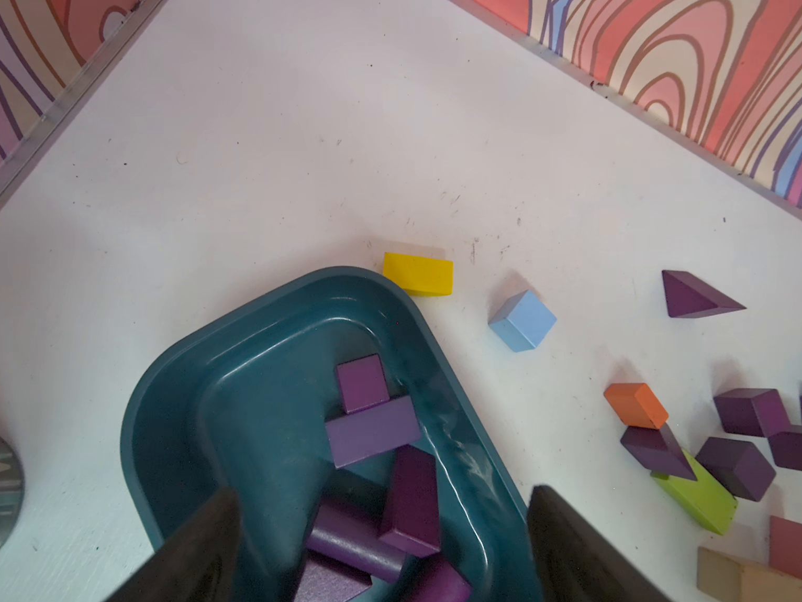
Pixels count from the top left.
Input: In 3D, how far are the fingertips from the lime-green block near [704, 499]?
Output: 31.4 cm
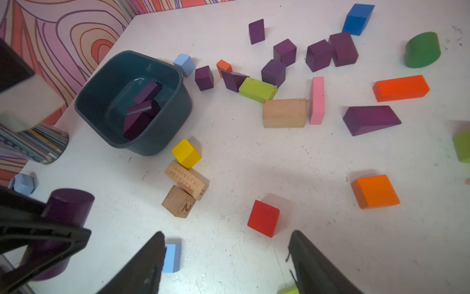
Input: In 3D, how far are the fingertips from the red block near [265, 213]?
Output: 10.9 cm
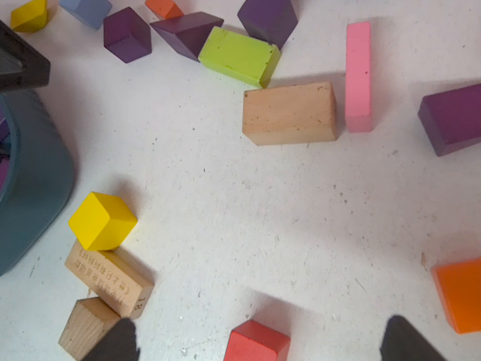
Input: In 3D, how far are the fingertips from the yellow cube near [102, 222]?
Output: 18.9 cm
